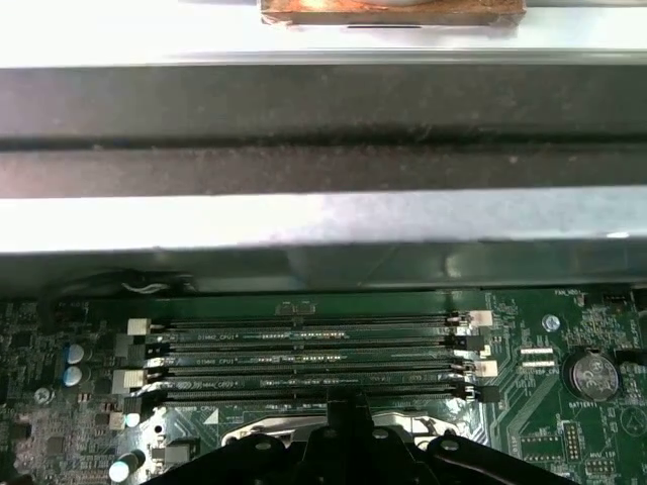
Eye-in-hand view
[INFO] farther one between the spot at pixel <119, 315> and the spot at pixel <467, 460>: The spot at pixel <119, 315>.
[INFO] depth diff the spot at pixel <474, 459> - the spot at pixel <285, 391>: -7.8 cm.
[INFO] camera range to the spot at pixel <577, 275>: 18.0 cm.
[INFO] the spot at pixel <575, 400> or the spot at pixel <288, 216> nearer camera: The spot at pixel <288, 216>.
